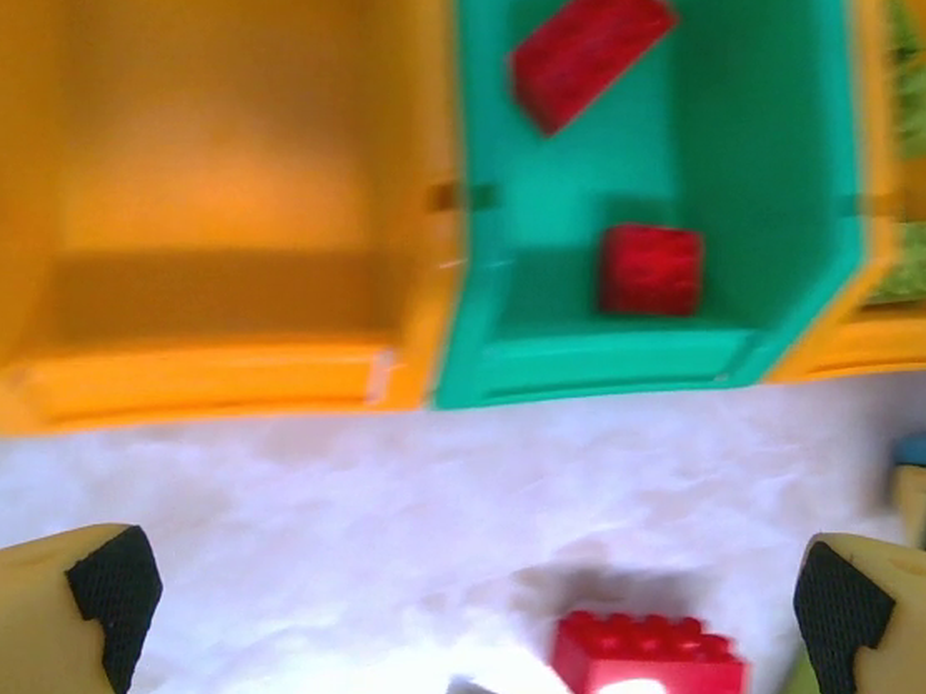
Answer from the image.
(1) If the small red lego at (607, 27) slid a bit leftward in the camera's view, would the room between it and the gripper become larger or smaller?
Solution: Smaller
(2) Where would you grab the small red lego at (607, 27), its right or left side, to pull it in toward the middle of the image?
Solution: Left
